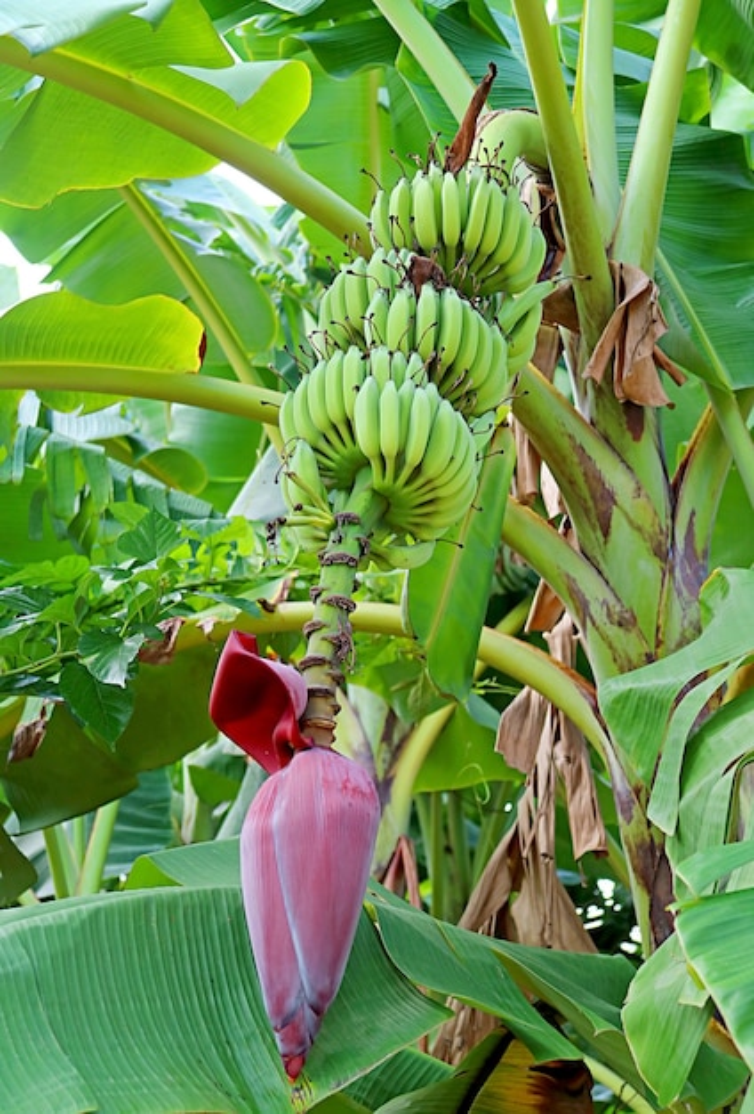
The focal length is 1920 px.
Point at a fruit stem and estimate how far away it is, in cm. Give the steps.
Location: (335, 607)
Edge pixels: (313, 739), (367, 468)
Size in pixels = √((367 − 313)² + (739 − 468)²) = 276 px
Real size ≈ 33.6 cm
Distance = focal length × real size / size in pixels = 1920 × 33.6 / 276 = 233.7 cm
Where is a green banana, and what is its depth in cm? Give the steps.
Location: (390, 427)
Edge pixels: (388, 483), (390, 379)
Size in pixels = √((390 − 388)² + (483 − 379)²) = 104 px
Real size ≈ 13.0 cm
Distance = focal length × real size / size in pixels = 1920 × 13.0 / 104 = 240.0 cm
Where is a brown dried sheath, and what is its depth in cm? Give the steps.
Location: (468, 125)
Edge pixels: (450, 171), (493, 63)
Size in pixels = √((493 − 450)² + (171 − 63)²) = 116 px
Real size ≈ 17.2 cm
Distance = focal length × real size / size in pixels = 1920 × 17.2 / 116 = 284.7 cm
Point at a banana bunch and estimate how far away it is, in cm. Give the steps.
Location: (379, 442)
Edge pixels: (287, 395), (473, 492)
Size in pixels = √((473 − 287)² + (492 − 395)²) = 210 px
Real size ≈ 27.4 cm
Distance = focal length × real size / size in pixels = 1920 × 27.4 / 210 = 250.5 cm
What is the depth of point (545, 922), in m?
3.748
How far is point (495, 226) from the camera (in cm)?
278.4
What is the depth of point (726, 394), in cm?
357.0
